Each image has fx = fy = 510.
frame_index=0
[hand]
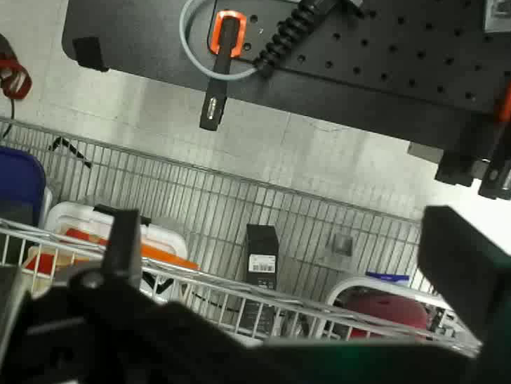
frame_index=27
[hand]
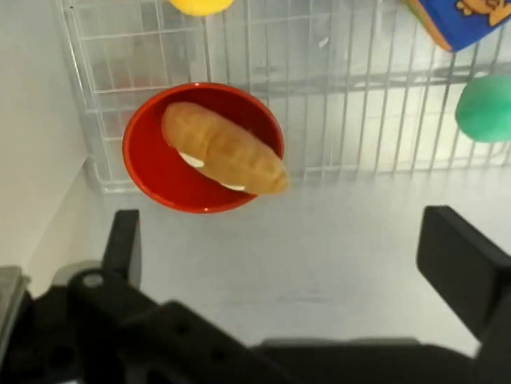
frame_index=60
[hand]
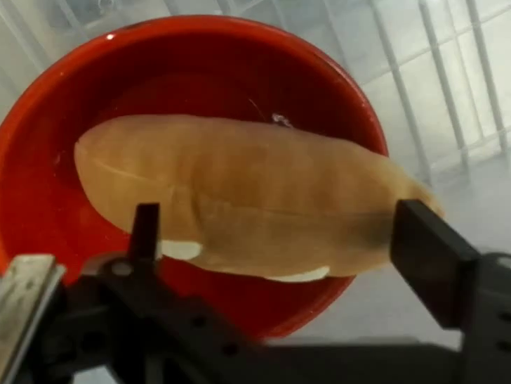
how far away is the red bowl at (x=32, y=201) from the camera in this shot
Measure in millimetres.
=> 214 millimetres
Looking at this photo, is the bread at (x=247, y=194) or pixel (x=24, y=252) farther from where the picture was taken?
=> Pixel (x=24, y=252)
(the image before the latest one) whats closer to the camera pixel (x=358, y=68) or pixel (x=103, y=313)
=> Pixel (x=103, y=313)
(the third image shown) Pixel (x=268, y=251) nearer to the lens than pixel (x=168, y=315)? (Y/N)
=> N
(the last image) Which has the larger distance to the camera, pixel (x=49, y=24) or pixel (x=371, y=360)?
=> Pixel (x=49, y=24)
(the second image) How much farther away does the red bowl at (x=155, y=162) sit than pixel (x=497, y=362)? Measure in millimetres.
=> 458 millimetres
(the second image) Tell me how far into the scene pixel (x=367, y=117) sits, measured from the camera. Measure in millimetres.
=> 563 millimetres
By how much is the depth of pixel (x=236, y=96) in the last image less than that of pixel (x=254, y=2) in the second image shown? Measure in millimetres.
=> 256 millimetres
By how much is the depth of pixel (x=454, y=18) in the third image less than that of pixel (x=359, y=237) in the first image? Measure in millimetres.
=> 1178 millimetres
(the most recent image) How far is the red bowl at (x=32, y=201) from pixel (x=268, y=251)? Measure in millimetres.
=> 111 millimetres
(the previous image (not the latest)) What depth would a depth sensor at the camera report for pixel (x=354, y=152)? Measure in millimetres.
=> 588 millimetres
